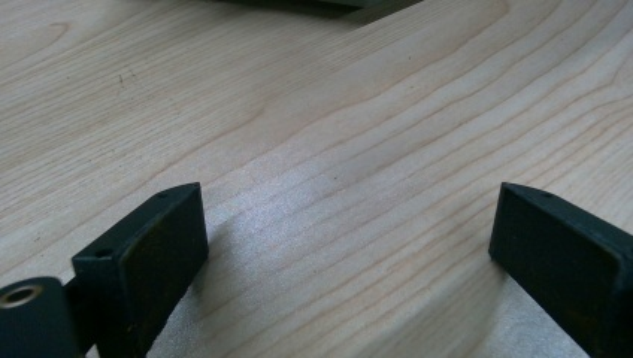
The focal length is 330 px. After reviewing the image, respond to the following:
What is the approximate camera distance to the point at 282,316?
11.3 cm

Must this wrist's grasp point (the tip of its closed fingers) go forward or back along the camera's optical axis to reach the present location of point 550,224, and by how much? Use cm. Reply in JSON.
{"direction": "back", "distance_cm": 3.9}

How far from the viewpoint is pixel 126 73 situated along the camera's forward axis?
0.155 metres

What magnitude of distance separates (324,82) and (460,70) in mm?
69

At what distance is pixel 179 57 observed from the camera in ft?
0.527

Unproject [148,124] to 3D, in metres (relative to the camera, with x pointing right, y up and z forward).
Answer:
(-0.075, 0.024, 0.144)

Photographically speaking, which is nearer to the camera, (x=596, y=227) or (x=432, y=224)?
(x=596, y=227)

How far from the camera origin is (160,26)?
169 mm

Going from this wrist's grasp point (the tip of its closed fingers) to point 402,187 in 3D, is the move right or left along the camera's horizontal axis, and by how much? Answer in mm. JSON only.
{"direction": "right", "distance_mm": 26}

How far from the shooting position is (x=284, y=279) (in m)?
0.119

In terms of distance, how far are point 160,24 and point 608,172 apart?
22.6 centimetres

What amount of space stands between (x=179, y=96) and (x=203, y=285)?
0.088 metres

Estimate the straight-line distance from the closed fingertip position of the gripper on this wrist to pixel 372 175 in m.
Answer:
0.029

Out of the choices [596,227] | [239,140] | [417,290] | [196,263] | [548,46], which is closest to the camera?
[596,227]

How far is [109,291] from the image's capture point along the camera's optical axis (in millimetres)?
61

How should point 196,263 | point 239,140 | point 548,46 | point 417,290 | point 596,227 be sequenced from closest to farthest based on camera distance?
point 596,227 < point 196,263 < point 417,290 < point 239,140 < point 548,46

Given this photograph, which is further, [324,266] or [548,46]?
[548,46]

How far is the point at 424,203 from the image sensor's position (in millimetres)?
133

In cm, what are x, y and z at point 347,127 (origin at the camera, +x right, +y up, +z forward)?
(1.4, 2.3, 14.7)

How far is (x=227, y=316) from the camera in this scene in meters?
0.113

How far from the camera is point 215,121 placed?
0.478 feet

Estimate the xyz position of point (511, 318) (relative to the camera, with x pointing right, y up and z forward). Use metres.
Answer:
(0.070, -0.050, 0.115)

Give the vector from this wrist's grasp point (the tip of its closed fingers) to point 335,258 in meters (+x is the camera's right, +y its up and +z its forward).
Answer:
(-0.003, -0.023, 0.009)

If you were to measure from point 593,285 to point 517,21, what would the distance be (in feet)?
0.548

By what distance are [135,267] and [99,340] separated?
1.5 cm

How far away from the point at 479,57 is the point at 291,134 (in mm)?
107

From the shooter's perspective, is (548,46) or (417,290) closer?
(417,290)
